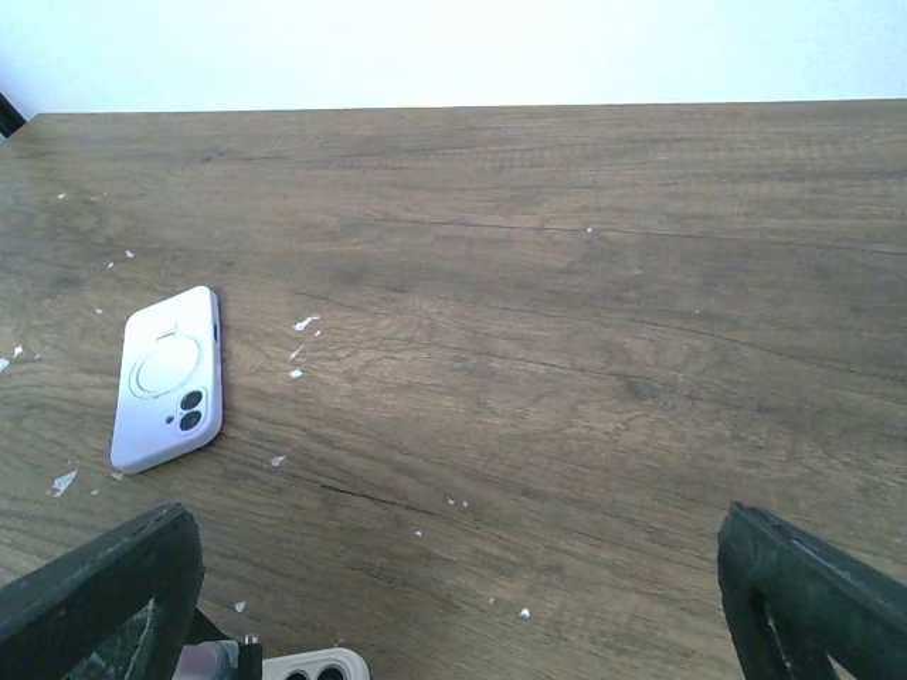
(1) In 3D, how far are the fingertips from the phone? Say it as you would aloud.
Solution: thirty-five centimetres
